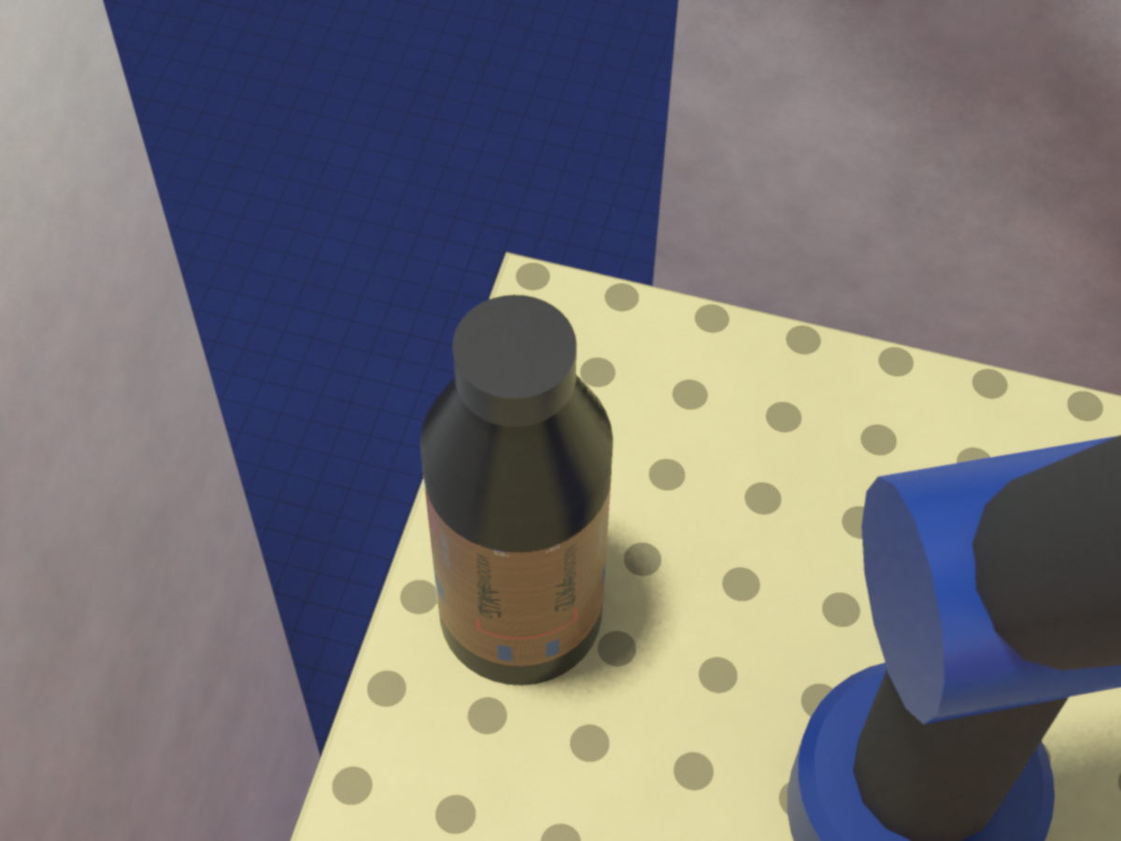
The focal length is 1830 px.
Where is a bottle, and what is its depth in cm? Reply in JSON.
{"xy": [517, 494], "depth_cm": 45.9}
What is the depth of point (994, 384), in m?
0.611
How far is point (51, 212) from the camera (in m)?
0.602
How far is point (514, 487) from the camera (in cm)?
45.8
